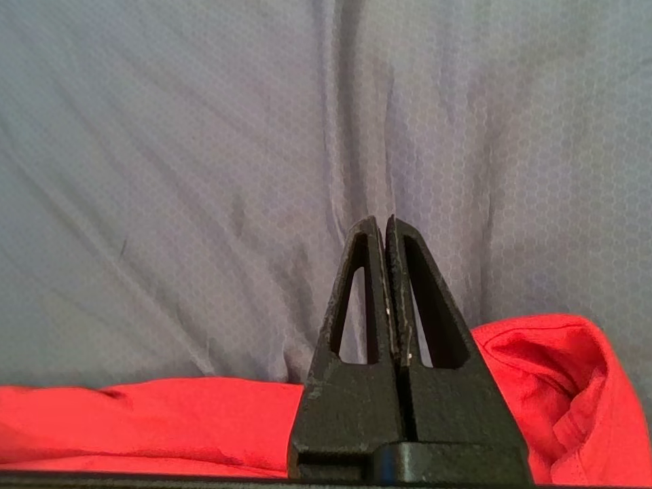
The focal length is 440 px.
[request] Which is closer to the camera if you compare the point at [0, 202] and the point at [318, 75]?
[reply] point at [318, 75]
[request] Based on this photo, what's the distance between the point at [635, 333] and the point at [343, 75]? (in cm) Digits only.
[reply] 25.5
[request] Is the point at [308, 85] at a shallower depth than the point at [635, 333]?
[reply] No.
[request] Under 50 cm from the camera, the point at [113, 297]?
[reply] Yes.
[request] What's the depth to the point at [112, 283]? (in cm) Digits only.
[reply] 36.3
[request] Guess how far the point at [343, 75] is from the lens. (in cm) Digits only.
[reply] 32.0
